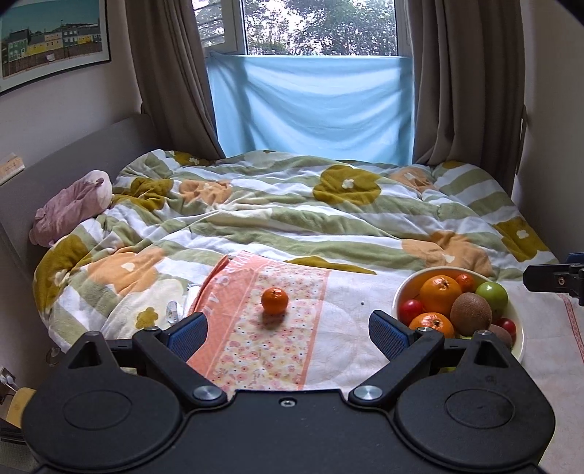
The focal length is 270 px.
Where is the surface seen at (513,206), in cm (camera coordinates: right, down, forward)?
(92.1, -19.1, 81.2)

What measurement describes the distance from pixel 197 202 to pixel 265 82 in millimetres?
868

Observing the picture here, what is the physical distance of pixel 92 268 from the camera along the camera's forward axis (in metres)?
0.69

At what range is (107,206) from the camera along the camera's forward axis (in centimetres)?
91.5

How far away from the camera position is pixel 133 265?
2.518 ft

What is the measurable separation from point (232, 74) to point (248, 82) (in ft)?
0.38

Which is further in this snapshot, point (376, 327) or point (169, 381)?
point (376, 327)

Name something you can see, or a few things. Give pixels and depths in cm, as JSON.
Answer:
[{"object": "cloth", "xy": [329, 350], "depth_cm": 32.0}]

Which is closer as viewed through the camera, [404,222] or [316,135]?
[404,222]

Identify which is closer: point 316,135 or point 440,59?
point 440,59

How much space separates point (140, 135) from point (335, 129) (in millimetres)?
1131

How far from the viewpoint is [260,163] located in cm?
129.1

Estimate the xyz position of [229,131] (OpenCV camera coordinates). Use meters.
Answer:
(-0.364, -0.768, 1.565)

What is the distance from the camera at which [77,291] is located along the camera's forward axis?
61.0 centimetres

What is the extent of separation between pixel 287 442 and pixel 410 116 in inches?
63.56

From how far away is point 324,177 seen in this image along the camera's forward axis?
42.02 inches

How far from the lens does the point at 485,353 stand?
0.08 meters

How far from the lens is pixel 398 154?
1408 mm
